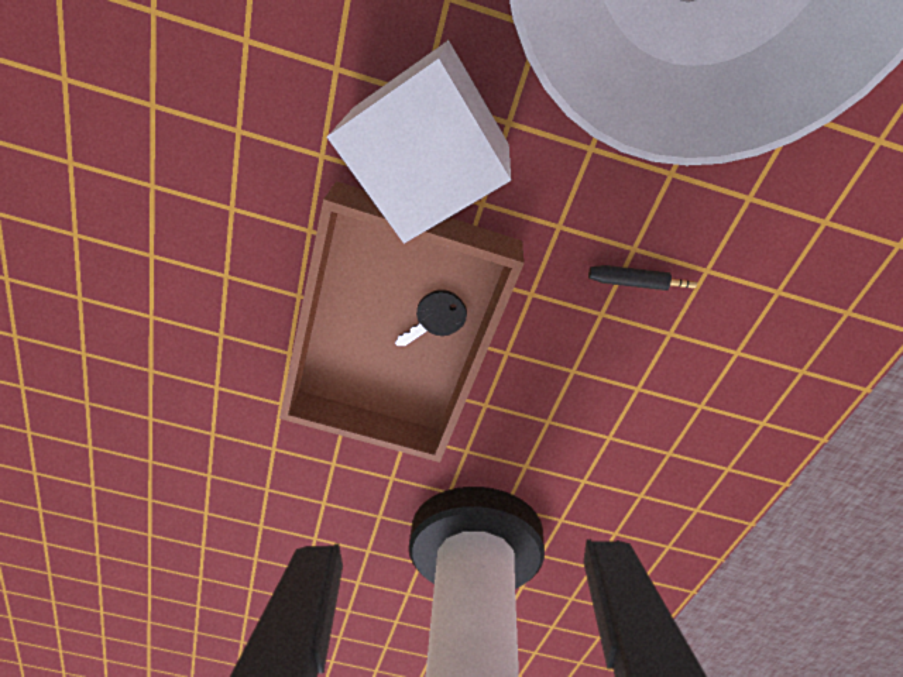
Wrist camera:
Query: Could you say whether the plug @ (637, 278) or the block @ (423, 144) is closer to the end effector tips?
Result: the block
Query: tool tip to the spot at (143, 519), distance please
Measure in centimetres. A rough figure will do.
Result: 40 cm
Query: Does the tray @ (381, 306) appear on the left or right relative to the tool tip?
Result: left
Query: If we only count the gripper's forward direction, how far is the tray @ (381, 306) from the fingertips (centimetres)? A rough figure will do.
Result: 21 cm
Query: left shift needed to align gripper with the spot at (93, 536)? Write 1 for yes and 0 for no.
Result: 1
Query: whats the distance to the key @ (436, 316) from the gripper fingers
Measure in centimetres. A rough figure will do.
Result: 22 cm
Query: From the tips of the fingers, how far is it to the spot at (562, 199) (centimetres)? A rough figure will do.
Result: 21 cm
